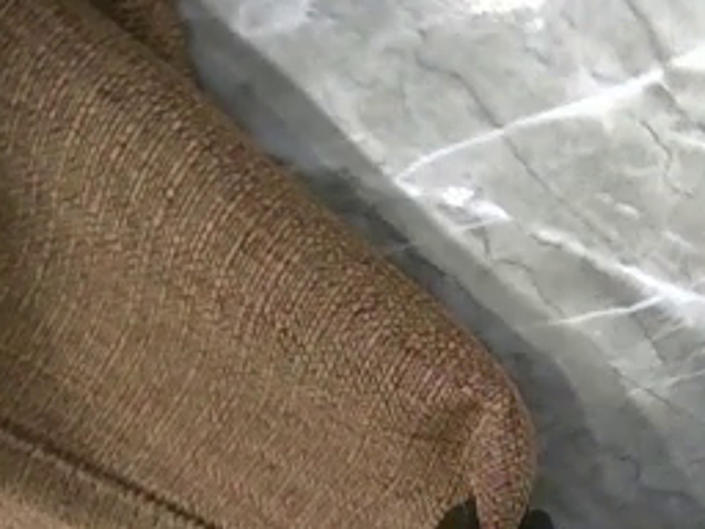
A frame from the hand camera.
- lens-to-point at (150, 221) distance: 6.0 inches
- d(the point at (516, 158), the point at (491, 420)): 1.3 inches
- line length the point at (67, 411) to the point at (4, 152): 1.6 inches
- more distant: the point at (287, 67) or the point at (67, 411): the point at (67, 411)
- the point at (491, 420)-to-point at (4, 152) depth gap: 0.9 inches
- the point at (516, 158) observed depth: 5.3 inches
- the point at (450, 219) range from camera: 5.5 inches
